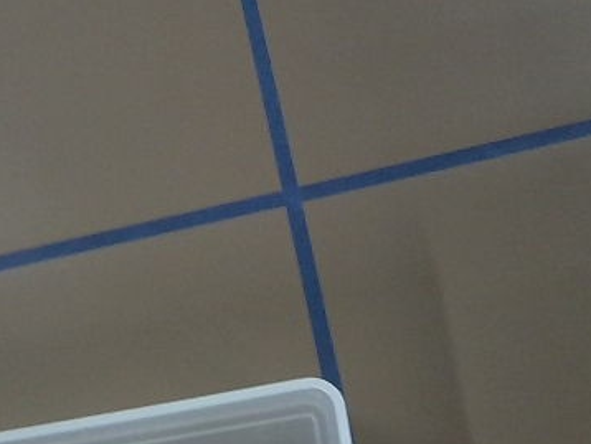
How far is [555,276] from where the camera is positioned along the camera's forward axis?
0.433m

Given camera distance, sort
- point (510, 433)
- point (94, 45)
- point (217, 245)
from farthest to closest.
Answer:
point (94, 45), point (217, 245), point (510, 433)

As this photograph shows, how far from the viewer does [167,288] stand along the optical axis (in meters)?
0.442

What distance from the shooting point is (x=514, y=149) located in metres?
0.450

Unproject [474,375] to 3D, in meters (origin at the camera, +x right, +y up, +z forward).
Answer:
(0.098, -0.084, 0.422)

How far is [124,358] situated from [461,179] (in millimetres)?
219

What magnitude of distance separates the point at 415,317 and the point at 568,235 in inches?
3.91

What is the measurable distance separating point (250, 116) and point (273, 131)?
0.017 meters

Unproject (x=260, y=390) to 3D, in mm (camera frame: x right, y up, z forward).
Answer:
(-19, -92, 417)

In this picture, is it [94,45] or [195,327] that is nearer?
[195,327]

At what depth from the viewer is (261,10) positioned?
1.571ft

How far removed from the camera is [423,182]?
1.471 ft

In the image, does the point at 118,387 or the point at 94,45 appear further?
the point at 94,45

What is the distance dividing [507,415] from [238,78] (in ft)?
0.818

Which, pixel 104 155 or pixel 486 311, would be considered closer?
pixel 486 311

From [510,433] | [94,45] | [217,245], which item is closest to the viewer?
[510,433]

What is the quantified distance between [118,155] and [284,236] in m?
0.113

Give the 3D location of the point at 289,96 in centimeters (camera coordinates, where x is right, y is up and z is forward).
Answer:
(-0.4, 7.6, 46.5)

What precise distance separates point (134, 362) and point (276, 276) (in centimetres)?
9.4

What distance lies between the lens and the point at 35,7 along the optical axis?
488mm

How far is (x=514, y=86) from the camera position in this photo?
45.9 centimetres

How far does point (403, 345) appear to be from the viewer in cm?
42.8

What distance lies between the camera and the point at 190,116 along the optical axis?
1.527 ft
